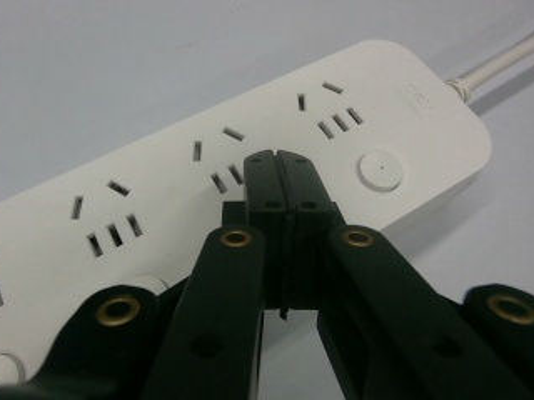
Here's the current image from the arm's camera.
(1) Tell me how wide the round button is.
a) 15mm
b) 27mm
Solution: a
(2) Please give distance of the strip at column 147, row 167 from the round button at column 381, row 167.
a) 220mm
b) 78mm
c) 131mm
d) 46mm
Solution: b
